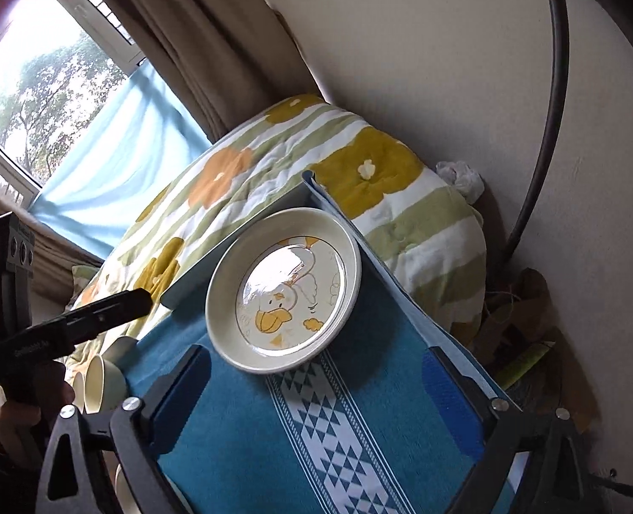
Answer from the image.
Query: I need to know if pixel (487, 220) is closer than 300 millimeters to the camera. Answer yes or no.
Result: no
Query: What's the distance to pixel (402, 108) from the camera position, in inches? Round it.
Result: Pixel (402, 108) sits about 24 inches away.
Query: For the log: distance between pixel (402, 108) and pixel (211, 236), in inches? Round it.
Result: Looks like 25 inches.
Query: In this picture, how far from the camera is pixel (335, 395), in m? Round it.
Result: Looks like 0.19 meters.
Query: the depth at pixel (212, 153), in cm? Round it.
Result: Close to 89 centimeters.
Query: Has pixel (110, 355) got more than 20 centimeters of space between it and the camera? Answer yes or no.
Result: yes
